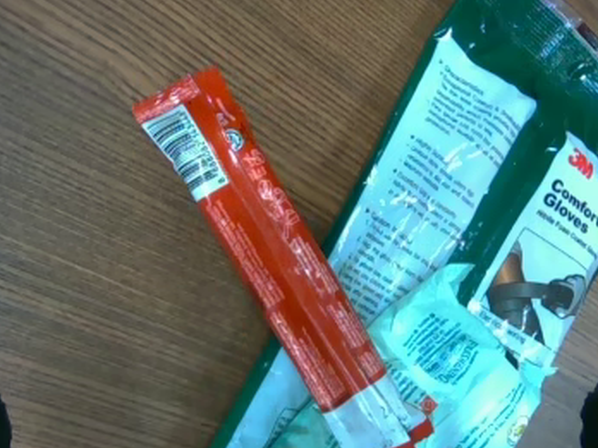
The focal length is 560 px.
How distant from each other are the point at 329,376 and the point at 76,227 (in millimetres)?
99

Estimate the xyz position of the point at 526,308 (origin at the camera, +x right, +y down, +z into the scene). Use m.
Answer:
(0.098, 0.036, 0.239)

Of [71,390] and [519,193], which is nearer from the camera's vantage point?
[71,390]

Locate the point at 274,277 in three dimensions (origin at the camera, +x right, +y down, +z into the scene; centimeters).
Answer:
(-0.8, 1.8, 19.1)

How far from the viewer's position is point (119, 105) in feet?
0.612

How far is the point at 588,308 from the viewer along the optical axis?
0.276 metres

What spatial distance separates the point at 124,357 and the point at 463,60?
0.172 m

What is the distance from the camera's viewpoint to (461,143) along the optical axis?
22.4cm

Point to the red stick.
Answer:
(280, 278)

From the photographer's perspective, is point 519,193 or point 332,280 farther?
point 519,193

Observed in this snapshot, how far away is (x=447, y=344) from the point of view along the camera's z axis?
0.207m

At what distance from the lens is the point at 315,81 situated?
210 millimetres

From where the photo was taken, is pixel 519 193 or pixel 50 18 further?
pixel 519 193

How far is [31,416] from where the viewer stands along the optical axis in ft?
0.618

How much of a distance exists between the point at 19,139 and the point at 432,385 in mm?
164

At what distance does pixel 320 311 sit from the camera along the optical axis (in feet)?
0.631

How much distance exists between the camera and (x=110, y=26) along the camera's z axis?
0.182 meters
